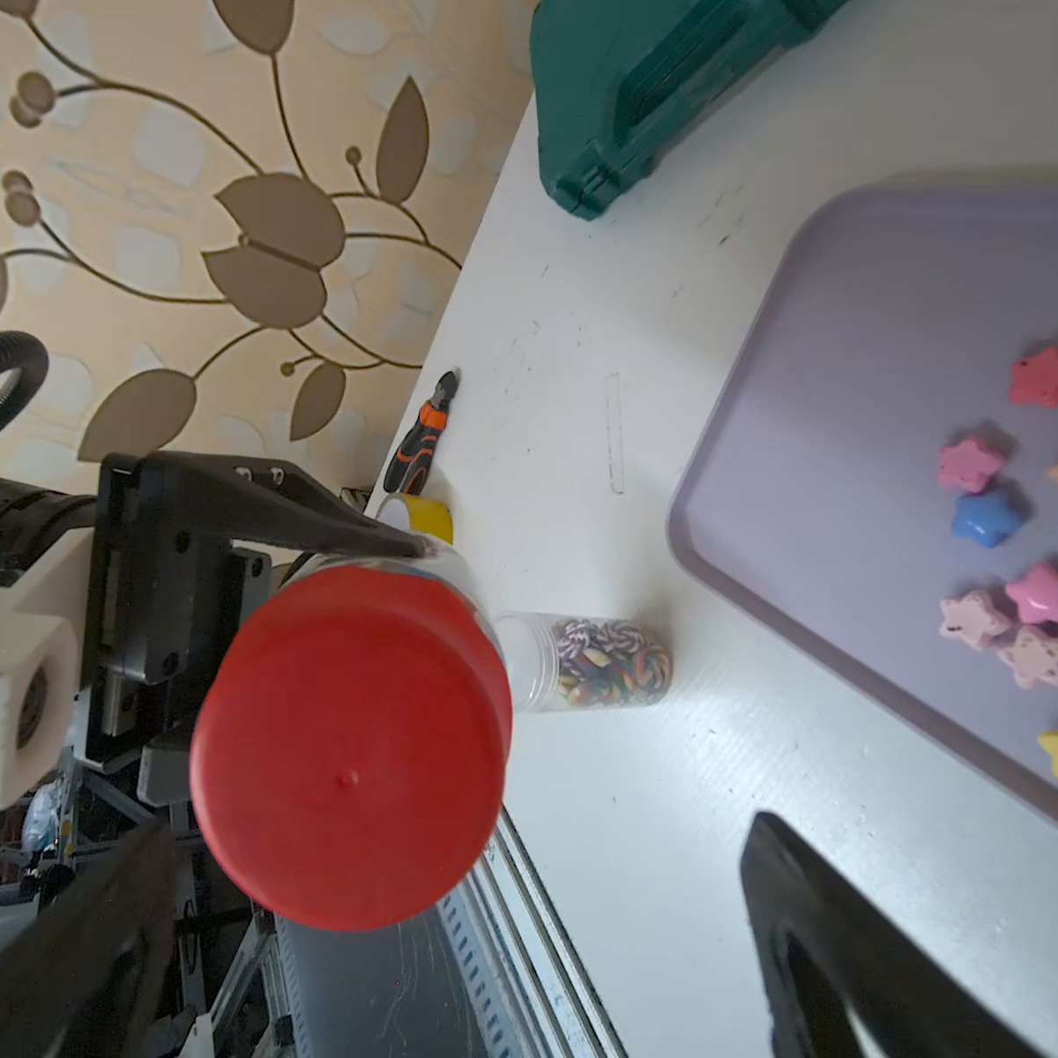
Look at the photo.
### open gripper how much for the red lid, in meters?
0.061 meters wide.

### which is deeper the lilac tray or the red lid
Farther: the lilac tray

